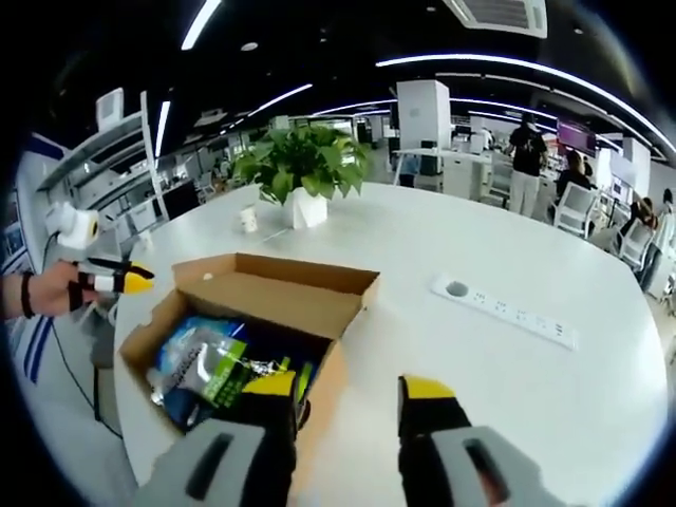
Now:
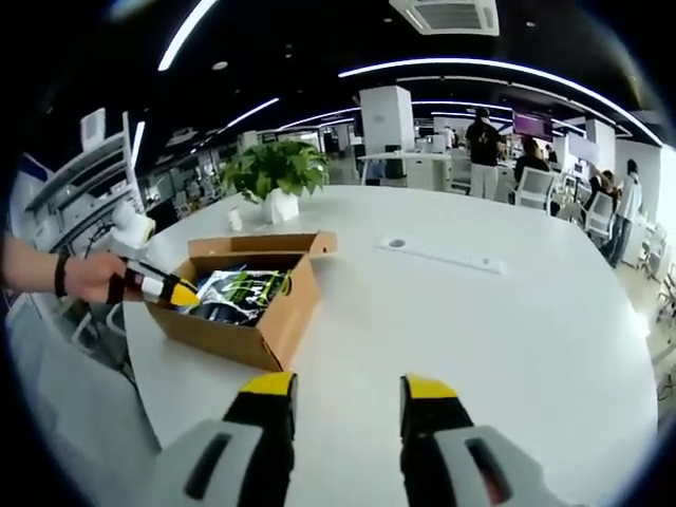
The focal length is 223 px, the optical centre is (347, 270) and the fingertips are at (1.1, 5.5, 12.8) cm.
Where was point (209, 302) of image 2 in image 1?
[189, 390]
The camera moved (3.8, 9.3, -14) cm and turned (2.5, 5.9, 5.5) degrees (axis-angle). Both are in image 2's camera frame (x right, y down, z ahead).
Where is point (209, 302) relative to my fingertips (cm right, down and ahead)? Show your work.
Match in image 1: (189, 390)
Lens distortion: too large to triangulate
Depth ~ 27.2 cm
Right of the camera ~ -19.6 cm
Down from the camera ~ 4.6 cm
Offset = (right, down, depth) - fingertips = (-19.6, 4.6, 27.2) - (1.1, 5.5, 12.8) = (-20.7, -0.9, 14.4) cm
Would closing now pinch that exact spot? no
